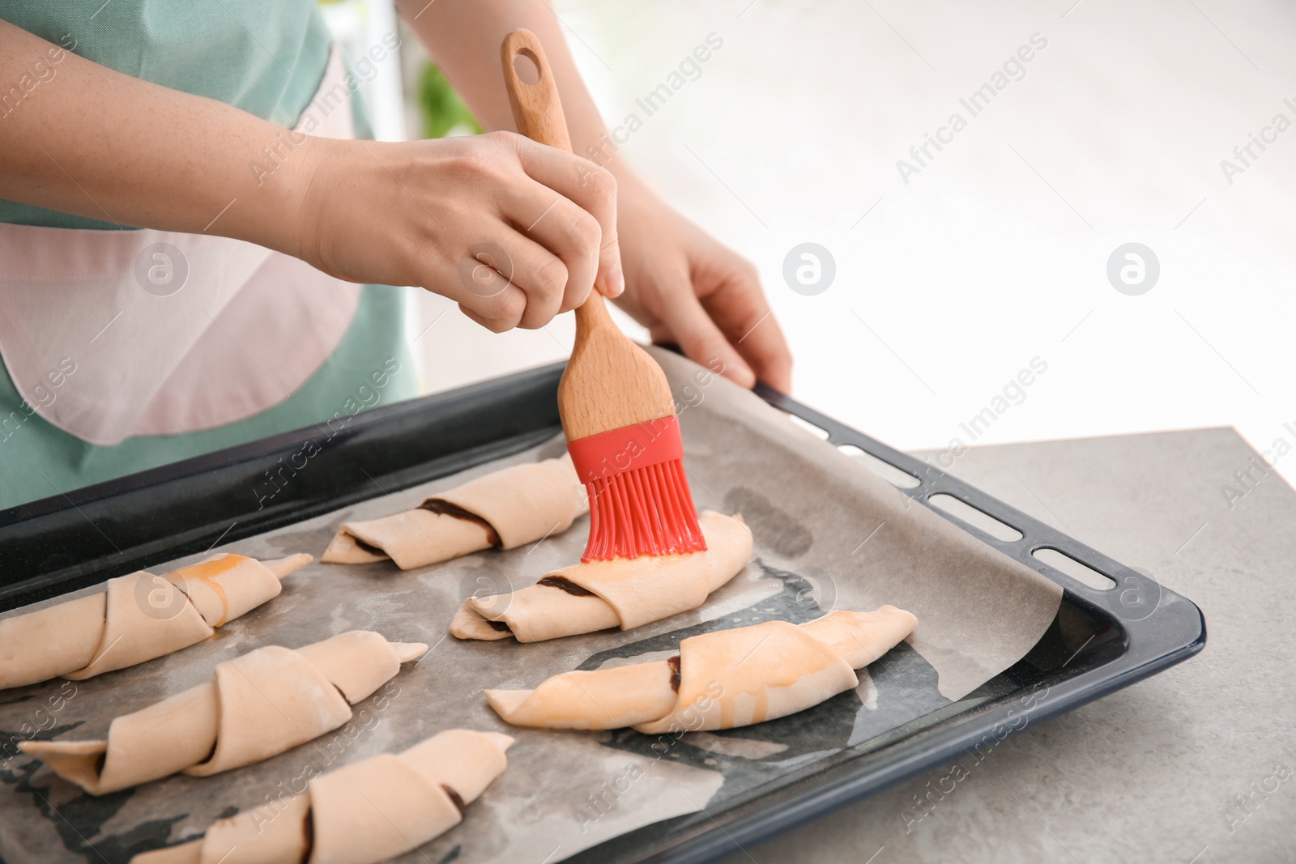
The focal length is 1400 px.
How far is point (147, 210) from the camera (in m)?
0.468
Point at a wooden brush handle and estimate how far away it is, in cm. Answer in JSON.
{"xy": [598, 337], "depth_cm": 50.3}
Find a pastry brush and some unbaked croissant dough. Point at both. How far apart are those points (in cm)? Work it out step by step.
Pastry brush: at (609, 384), depth ≈ 50.1 cm
Unbaked croissant dough: at (716, 676), depth ≈ 44.1 cm
Offset in the image plane ≈ 10.0 cm
Depth offset = 50.1 − 44.1 = 6.0 cm
Distance = √(offset in the image plane² + depth offset²) = √(10.0² + 6.0²) = 11.7 cm
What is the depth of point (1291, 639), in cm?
47.5
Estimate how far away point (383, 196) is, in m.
0.462
